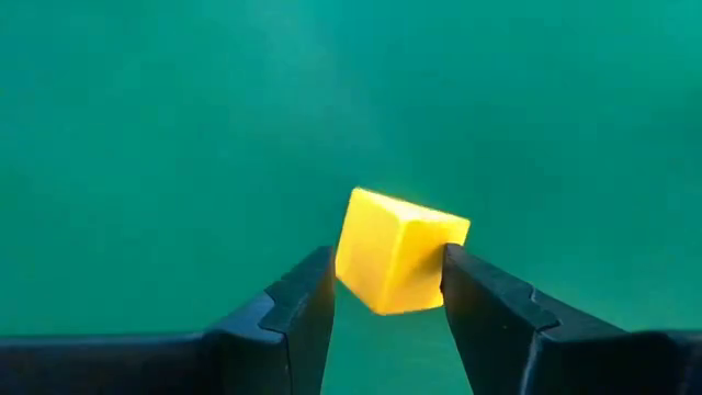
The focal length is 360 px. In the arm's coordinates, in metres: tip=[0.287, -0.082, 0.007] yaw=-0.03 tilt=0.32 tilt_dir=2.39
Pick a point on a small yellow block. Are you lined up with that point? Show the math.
Small yellow block: pixel (397, 263)
Where the gripper would land: (392, 258)
Error right in the picture ≈ 0.003 m
Error up in the picture ≈ 0.001 m
Picture right, in the arm's axes = (cos(yaw), sin(yaw)) = (cos(-0.03), sin(-0.03)) = (1.000, -0.030)
Picture up, in the arm's axes = (-sin(yaw), cos(yaw)) = (0.030, 1.000)
Move = error right × picture right + error up × picture up = 0.003 × (1.000, -0.030) + 0.001 × (0.030, 1.000) = (0.003, 0.001) m
New position = tip + move = (0.287, -0.082) + (0.003, 0.001) = (0.290, -0.081) m
Length of the move = √(0.003² + 0.001²) = 0.003 m
Lined up (within 0.02 m)? 0.003 < 0.02, so yes
